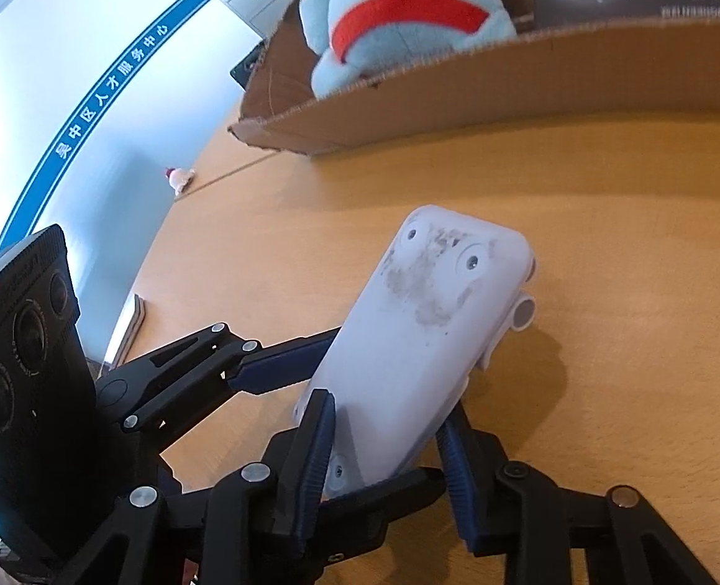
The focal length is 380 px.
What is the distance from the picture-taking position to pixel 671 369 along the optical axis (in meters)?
0.102

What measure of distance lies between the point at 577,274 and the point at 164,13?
167.0cm

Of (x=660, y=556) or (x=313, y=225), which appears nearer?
(x=660, y=556)

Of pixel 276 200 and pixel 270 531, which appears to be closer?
pixel 270 531

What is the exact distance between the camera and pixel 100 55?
949 millimetres

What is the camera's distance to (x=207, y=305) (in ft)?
1.172

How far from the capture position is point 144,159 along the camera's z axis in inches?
49.44

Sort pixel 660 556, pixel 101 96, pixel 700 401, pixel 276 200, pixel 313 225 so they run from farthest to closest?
pixel 101 96
pixel 276 200
pixel 313 225
pixel 700 401
pixel 660 556

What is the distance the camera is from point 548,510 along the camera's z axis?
6.0cm

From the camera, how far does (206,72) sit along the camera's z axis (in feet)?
4.256

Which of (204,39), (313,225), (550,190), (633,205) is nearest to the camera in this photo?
(633,205)

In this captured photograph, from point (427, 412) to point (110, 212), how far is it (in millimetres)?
1518

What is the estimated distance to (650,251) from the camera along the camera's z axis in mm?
123

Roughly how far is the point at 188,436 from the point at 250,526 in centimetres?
26.7

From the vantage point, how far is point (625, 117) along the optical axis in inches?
5.81

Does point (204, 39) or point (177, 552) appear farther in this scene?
point (204, 39)

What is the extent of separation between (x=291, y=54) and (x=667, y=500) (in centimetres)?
41.8

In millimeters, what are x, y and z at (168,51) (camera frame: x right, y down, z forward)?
(-768, -933, 1143)

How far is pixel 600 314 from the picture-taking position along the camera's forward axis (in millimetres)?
130

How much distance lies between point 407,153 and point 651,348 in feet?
0.652

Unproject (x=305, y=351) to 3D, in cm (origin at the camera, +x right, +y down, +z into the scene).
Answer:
(-2.2, 2.4, 15.2)

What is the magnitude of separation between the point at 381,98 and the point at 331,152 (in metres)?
0.141

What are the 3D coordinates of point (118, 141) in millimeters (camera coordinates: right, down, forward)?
(-915, -560, 1147)
